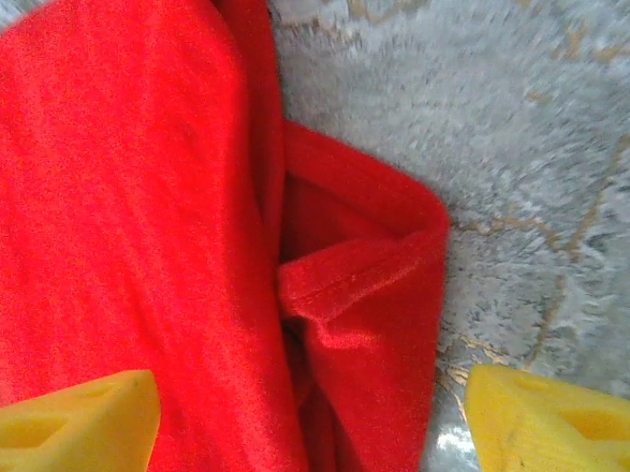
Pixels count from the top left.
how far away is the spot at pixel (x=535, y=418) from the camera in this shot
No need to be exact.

Depth: 3 in.

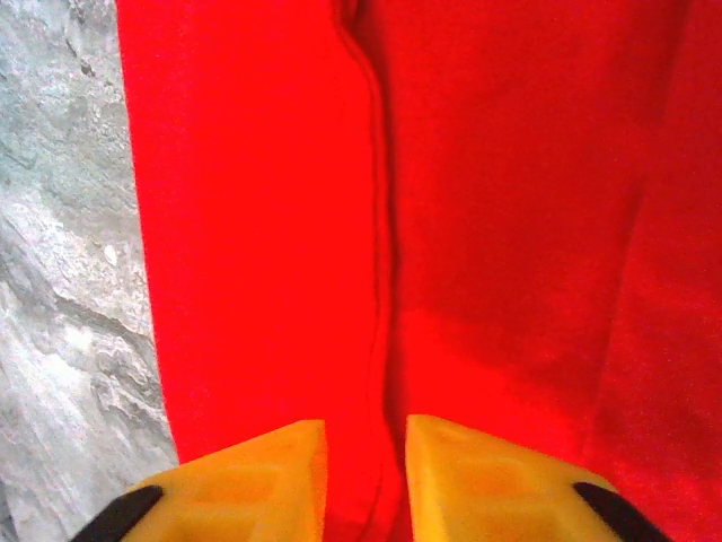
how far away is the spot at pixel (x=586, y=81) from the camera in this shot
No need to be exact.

Depth: 3 in.

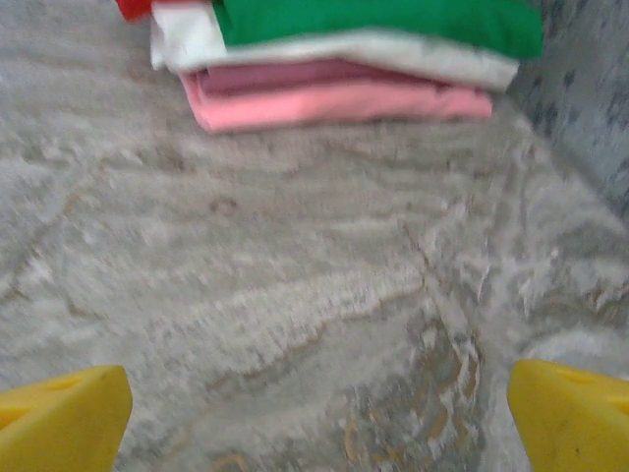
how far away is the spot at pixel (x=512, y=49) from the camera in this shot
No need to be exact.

Depth: 10 in.

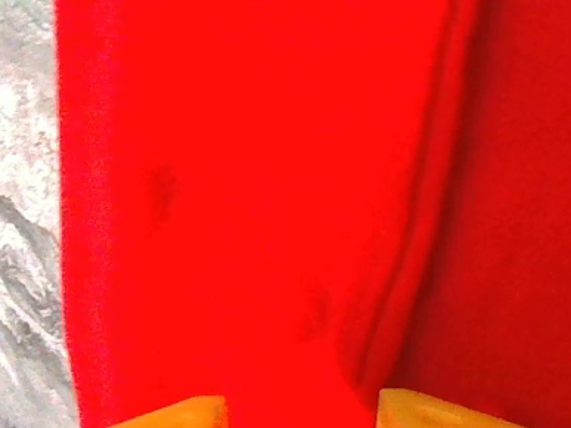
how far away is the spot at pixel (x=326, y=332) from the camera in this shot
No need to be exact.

Depth: 4 in.

